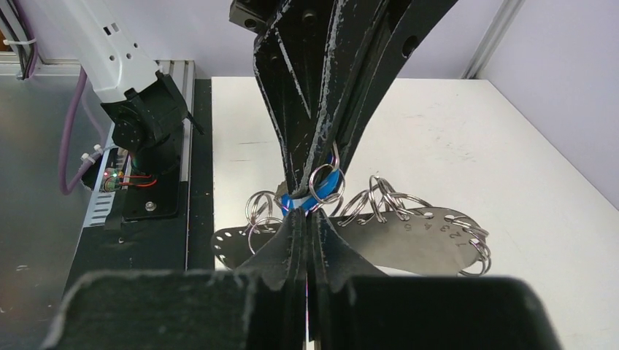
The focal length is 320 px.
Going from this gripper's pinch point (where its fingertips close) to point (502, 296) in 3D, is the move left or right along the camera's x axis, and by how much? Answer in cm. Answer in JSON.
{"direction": "right", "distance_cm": 2.1}

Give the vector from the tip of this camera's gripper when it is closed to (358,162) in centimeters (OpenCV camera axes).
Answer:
(8.7, -4.5, 40.7)

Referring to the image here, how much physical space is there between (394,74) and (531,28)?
770mm

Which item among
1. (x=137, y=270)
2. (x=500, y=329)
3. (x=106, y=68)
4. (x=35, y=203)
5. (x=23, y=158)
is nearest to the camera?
(x=500, y=329)

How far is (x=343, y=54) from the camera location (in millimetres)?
127

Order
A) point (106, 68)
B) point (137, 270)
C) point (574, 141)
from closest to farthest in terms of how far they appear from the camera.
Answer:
point (106, 68) → point (137, 270) → point (574, 141)

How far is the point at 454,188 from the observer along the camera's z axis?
0.55 m

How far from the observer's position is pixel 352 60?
0.13 m

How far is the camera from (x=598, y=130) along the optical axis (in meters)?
0.58

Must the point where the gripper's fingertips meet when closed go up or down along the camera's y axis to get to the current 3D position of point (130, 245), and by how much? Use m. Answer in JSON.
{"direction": "down", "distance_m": 0.069}

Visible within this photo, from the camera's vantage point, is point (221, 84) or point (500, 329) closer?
point (500, 329)

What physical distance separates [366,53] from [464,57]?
0.83 metres

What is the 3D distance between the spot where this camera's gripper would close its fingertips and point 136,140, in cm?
33.8

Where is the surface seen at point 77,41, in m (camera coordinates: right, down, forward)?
(-0.251, -0.146, 0.335)

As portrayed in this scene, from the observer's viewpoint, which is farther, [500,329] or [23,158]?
[23,158]

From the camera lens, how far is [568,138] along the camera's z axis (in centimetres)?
63.9

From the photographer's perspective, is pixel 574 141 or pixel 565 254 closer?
pixel 565 254

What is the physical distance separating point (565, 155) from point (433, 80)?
0.33 meters

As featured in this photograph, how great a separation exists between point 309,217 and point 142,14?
2.200 ft

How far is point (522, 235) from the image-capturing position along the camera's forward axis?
497 millimetres

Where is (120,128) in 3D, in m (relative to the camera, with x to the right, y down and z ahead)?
(-0.239, -0.062, 0.394)

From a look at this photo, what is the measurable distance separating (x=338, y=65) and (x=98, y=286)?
0.12 metres

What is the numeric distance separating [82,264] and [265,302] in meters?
0.44

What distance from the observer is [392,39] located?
13.3 cm

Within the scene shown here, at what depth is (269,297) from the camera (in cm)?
4.1

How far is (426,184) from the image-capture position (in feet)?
1.79

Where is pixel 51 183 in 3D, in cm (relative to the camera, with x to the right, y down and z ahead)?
(-37.2, 0.8, 44.8)
